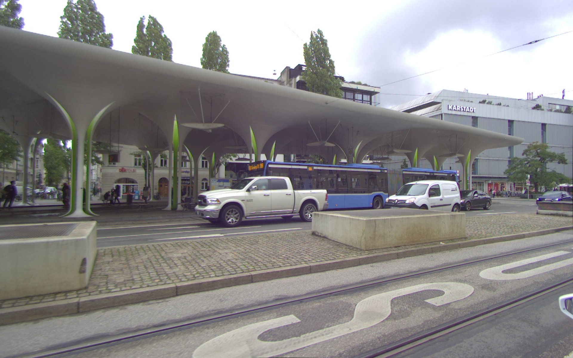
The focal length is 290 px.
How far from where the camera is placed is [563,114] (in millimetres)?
77115

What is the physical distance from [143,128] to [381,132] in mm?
24263

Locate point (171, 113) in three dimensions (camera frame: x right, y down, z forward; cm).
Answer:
(-767, -426, 1920)

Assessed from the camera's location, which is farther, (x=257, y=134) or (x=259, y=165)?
(x=257, y=134)

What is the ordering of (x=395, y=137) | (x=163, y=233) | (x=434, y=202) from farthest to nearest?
(x=395, y=137)
(x=434, y=202)
(x=163, y=233)

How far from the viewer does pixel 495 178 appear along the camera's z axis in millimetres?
72376

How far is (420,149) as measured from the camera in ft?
114

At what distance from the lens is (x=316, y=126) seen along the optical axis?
25.5m

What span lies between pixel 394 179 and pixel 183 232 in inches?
635

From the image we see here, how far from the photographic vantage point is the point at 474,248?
6965 mm

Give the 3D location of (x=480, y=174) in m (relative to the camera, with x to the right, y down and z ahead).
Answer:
(45.30, -1.41, 69.52)

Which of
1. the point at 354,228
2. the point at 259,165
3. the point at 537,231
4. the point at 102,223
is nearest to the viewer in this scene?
the point at 354,228

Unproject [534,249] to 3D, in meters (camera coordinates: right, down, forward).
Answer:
(5.66, 1.52, 6.78)

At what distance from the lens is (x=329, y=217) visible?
286 inches

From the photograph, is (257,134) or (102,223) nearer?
(102,223)

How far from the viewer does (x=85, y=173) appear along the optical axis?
15.1 m

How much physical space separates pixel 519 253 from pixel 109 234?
1042 centimetres

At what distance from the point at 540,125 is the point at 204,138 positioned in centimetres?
8754

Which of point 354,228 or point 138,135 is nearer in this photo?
point 354,228

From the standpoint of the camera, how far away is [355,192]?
18.8 m

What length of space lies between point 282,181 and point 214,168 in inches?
1179

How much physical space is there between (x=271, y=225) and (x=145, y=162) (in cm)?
3764

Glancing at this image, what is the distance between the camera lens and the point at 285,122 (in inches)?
860
